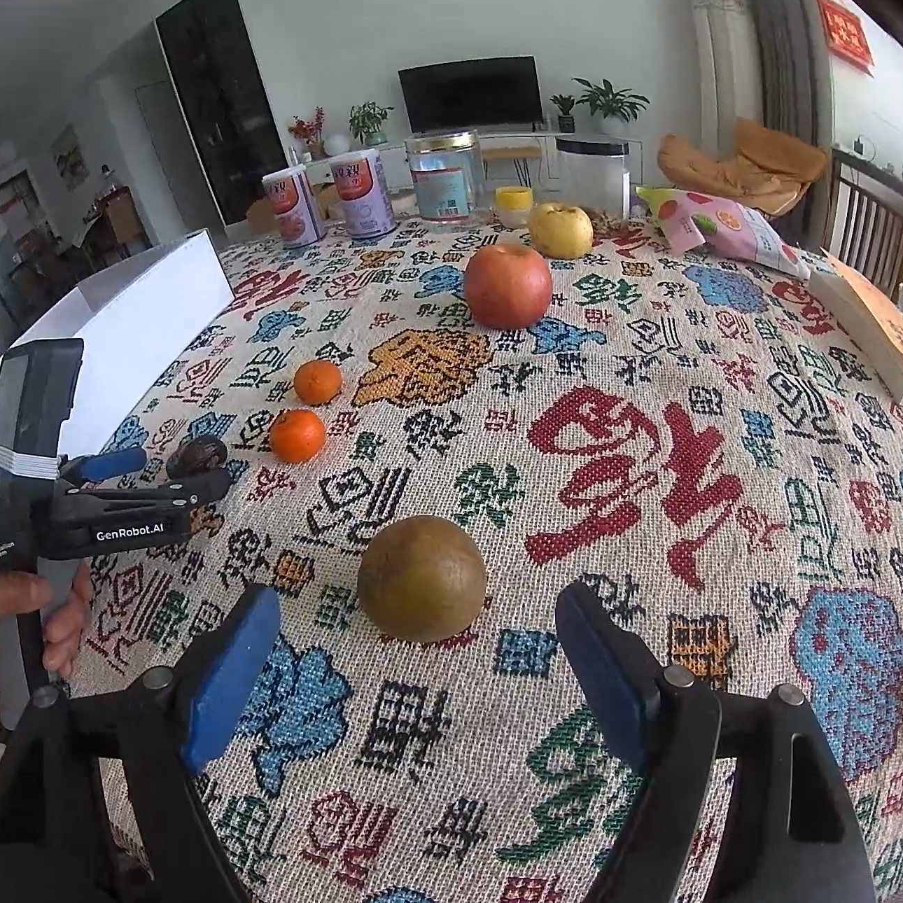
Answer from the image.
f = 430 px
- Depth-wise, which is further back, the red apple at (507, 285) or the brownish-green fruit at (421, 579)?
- The red apple.
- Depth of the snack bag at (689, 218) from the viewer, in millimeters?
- ~321 millimeters.
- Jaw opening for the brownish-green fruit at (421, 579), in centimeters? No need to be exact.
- ~5 centimeters.
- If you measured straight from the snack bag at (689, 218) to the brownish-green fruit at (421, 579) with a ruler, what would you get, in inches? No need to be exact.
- ~18 inches.
